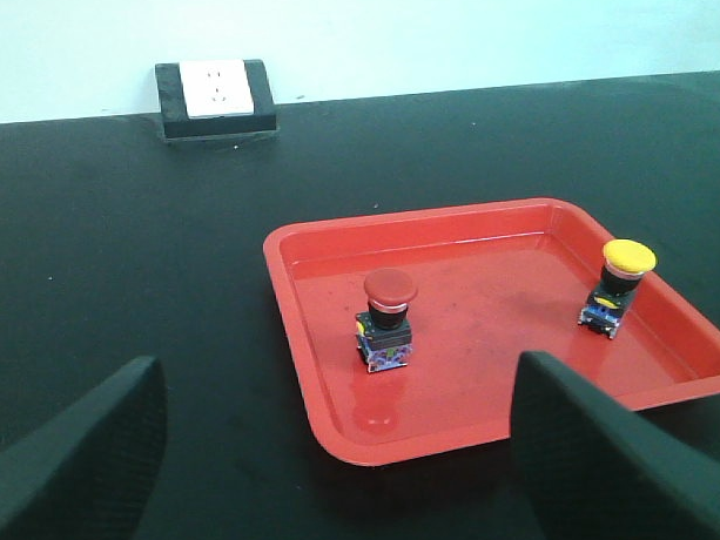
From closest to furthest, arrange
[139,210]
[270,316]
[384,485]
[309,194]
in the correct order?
[384,485] < [270,316] < [139,210] < [309,194]

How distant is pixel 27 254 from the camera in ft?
1.767

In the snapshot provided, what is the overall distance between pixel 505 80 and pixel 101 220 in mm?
685

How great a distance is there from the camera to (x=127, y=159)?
0.695 m

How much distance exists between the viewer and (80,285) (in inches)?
20.00

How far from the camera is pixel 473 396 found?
0.434m

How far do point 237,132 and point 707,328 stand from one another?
1.882 feet

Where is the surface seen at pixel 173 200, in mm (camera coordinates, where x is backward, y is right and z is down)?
(-629, -205, -77)

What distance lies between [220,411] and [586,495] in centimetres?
35.3

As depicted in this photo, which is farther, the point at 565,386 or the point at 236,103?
the point at 236,103

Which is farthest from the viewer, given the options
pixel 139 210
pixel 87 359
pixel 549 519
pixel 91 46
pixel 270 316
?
pixel 91 46

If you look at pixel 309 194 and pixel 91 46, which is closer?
pixel 309 194

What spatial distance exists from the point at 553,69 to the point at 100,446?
3.409 feet

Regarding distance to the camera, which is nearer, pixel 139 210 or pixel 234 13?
pixel 139 210

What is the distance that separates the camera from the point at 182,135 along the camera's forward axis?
743 mm

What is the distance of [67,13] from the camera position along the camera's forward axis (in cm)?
69.4

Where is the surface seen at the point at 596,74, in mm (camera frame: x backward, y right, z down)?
(-1021, 412, -343)

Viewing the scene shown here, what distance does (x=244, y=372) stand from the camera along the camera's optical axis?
0.438 metres

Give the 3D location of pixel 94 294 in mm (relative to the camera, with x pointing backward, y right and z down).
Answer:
(-500, -230, 21)

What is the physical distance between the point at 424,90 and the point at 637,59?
0.408 meters

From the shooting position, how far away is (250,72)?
2.576ft

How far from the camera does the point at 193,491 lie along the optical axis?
36.2 centimetres

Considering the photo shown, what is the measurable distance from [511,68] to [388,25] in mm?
239
